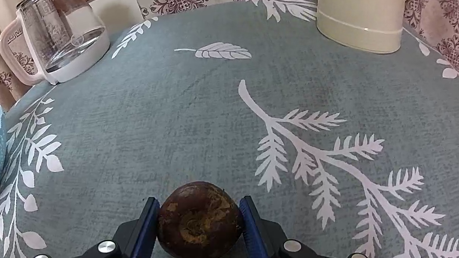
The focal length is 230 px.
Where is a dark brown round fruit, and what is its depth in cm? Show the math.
Position in the image: (200, 221)
Endpoints: (169, 195), (226, 252)
Size in pixels = √((226 - 169)² + (252 - 195)²) = 81 px
Real size ≈ 3.9 cm
Distance from the camera = focal length · real size / size in pixels = 230 · 3.9 / 81 = 11.1 cm
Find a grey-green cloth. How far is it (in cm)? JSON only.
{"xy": [354, 149], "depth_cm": 12.9}
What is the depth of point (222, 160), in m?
0.16
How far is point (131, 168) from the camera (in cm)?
17.5
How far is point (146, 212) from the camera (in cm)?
10.3
